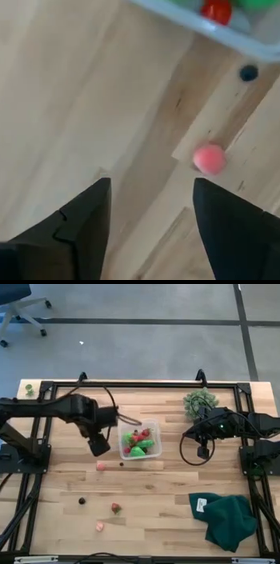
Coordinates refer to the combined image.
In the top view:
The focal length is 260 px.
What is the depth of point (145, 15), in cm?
22.8
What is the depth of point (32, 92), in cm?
25.3
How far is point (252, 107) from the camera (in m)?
0.250
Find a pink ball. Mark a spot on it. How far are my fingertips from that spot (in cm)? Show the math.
Where the fingertips would meet: pixel (158, 191), depth ≈ 11.0 cm
Pink ball: pixel (210, 157), depth ≈ 25.6 cm
Forward = object depth - fingertip depth = 25.6 - 11.0 = 14.6 cm
Right of the fingertips ≈ 6.5 cm
Down from the fingertips ≈ -0.8 cm
Straight-line distance = √(forward² + right² + down²) = √(14.6² + 6.5² + (-0.8)²) = 16.0 cm
